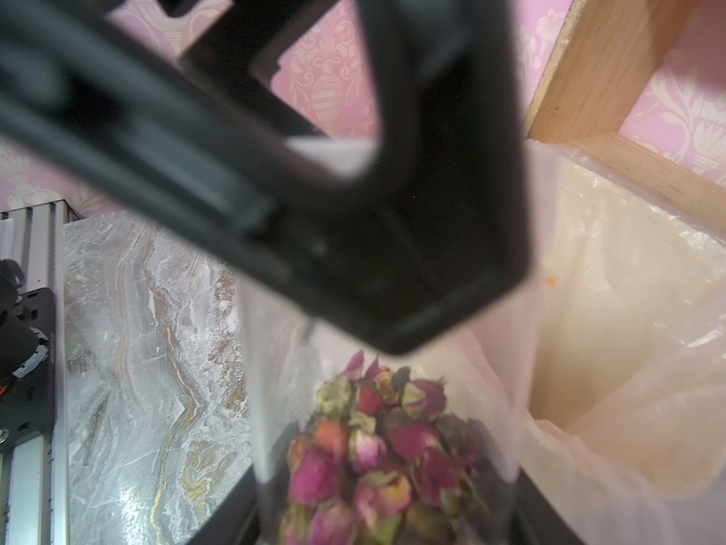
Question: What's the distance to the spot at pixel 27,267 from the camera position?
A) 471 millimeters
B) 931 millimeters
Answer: A) 471 millimeters

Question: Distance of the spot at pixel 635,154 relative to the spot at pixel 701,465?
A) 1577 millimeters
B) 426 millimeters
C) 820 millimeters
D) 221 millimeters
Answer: B) 426 millimeters

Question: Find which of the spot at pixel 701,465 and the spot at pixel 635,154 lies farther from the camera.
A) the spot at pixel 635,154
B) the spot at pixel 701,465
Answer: A) the spot at pixel 635,154

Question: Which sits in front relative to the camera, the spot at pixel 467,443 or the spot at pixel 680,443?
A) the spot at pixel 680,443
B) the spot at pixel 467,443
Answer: B) the spot at pixel 467,443

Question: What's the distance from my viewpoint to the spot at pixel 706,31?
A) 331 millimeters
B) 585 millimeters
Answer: A) 331 millimeters

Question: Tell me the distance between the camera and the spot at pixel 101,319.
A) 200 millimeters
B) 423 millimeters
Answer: B) 423 millimeters

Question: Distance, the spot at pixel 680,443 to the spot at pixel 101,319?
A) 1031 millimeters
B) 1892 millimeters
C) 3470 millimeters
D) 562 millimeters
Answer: D) 562 millimeters

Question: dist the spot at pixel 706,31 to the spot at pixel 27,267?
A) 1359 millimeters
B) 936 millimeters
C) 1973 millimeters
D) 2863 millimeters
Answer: B) 936 millimeters

